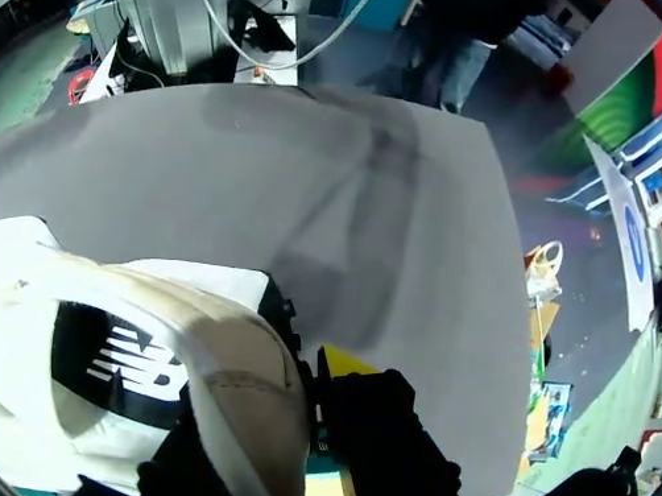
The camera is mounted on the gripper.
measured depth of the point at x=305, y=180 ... 0.455 m.
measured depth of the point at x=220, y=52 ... 0.728 m.
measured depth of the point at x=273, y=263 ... 0.405 m.
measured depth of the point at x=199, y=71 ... 0.737 m.
